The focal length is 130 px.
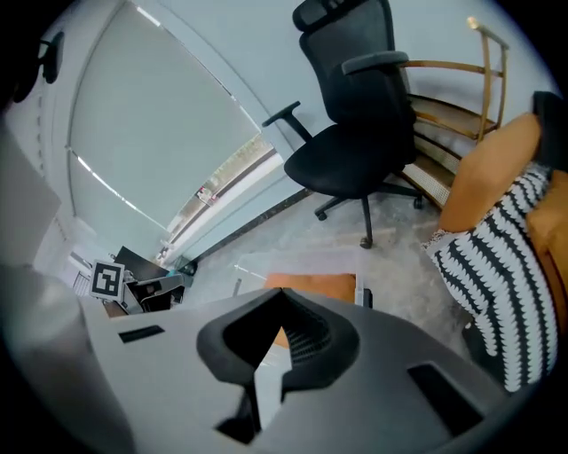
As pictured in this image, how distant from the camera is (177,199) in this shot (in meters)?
1.16

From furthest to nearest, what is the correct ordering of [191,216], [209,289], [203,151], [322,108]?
[191,216], [209,289], [203,151], [322,108]

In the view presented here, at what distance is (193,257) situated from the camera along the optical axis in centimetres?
149.8

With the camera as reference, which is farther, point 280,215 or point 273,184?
point 280,215

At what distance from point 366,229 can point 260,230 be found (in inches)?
34.81

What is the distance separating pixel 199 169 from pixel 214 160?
0.17 metres

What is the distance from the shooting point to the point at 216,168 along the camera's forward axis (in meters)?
1.02

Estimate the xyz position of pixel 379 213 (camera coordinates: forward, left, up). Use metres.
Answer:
(0.683, -0.550, 0.070)

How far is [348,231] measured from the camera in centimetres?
73.9

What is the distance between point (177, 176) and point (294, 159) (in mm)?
1088

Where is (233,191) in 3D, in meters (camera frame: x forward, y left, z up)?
(1.121, 0.443, 0.293)

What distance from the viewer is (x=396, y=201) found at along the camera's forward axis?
2.131ft

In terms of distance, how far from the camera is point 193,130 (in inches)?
30.44

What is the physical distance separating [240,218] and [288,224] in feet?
1.47

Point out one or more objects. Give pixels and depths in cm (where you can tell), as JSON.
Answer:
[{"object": "striped pillow", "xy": [488, 266]}, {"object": "wooden rack", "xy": [457, 115]}, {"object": "bin", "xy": [293, 261], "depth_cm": 54.9}]

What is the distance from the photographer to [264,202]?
110.0 centimetres

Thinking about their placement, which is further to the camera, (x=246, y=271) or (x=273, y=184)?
(x=273, y=184)

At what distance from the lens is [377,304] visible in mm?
466
